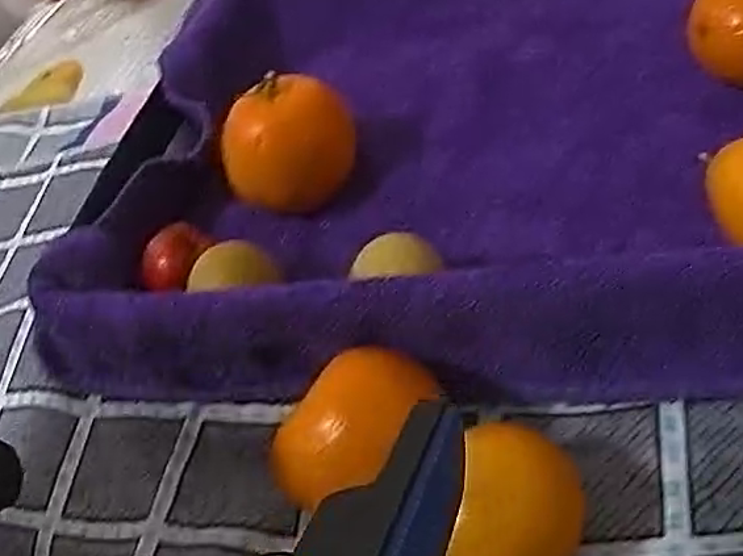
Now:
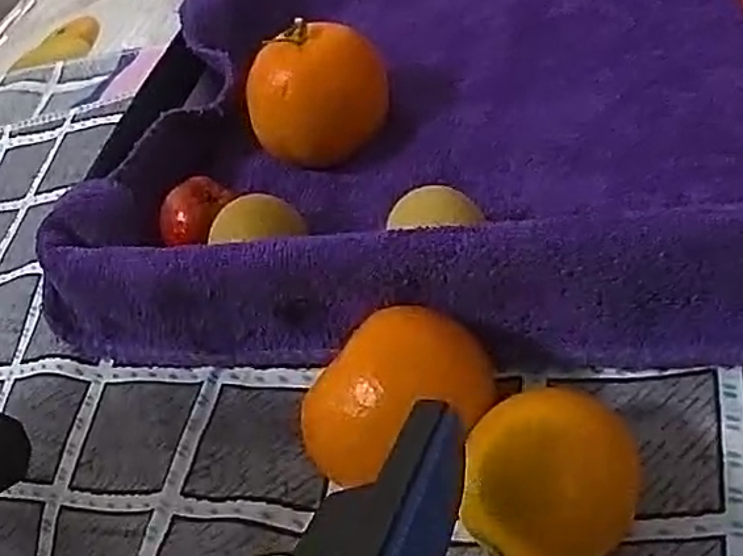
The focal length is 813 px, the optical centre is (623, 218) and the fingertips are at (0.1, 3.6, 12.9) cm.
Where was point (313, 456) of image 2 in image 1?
[286, 487]
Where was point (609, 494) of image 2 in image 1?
[556, 521]
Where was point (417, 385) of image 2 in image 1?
[378, 422]
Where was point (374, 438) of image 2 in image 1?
[340, 470]
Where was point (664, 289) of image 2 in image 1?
[608, 330]
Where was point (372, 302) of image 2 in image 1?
[339, 345]
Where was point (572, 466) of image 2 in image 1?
[522, 496]
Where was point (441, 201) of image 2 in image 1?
[403, 249]
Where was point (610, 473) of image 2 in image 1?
[557, 503]
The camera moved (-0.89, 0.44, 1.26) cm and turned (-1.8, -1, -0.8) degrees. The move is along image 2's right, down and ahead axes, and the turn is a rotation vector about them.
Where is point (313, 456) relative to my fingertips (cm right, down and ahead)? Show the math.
In image 1: (286, 487)
Lens distortion: too large to triangulate
Depth by eye ≈ 14.7 cm
Right of the camera ≈ -6.1 cm
Down from the camera ≈ 4.7 cm
Offset = (right, down, depth) - fingertips = (-6.1, 4.7, 14.7) - (0.1, 3.6, 12.9) = (-6.2, 1.1, 1.8) cm
Is that point where the fingertips would close? no
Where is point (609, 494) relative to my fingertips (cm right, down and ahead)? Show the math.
In image 1: (556, 521)
Lens distortion: too large to triangulate
Depth by eye ≈ 13.3 cm
Right of the camera ≈ -0.2 cm
Down from the camera ≈ 4.7 cm
Offset = (right, down, depth) - fingertips = (-0.2, 4.7, 13.3) - (0.1, 3.6, 12.9) = (-0.3, 1.1, 0.4) cm
Is that point where the fingertips would close? maybe
